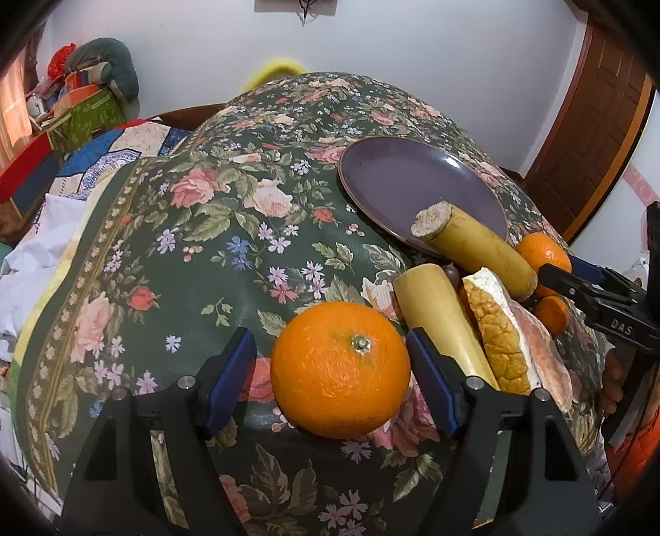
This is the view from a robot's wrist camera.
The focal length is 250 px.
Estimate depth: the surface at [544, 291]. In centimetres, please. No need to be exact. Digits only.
17

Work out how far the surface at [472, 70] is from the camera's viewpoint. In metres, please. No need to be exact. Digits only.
1.07

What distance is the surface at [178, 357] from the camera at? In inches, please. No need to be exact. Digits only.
4

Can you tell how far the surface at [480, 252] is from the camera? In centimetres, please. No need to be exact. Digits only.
15

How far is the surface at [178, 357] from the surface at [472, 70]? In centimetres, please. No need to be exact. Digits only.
190

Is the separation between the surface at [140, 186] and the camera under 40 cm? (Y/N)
Y

